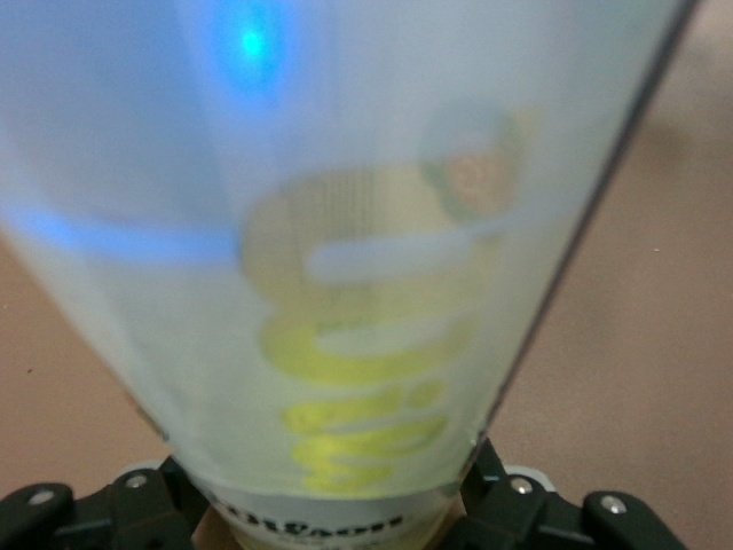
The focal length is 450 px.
What's the depth of the can @ (378, 288) in this frame (mm)? A rough figure will do. Answer: Close to 75 millimeters.
Nearer to camera: the point at (611, 84), or the point at (464, 103)? Answer: The point at (464, 103), I think.
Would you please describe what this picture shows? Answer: A blurry close-up shows a pale, whitish object with yellow-green curvy lettering between black gripper jaws, above a plain brown surface, with a bright blue glow on the object's upper left.
How distant is the point at (507, 277) from the can @ (378, 288) (mm)? A rough figure will do. Answer: That's roughly 67 millimeters.
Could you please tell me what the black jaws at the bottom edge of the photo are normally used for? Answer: They are normally used for gripping and holding objects.
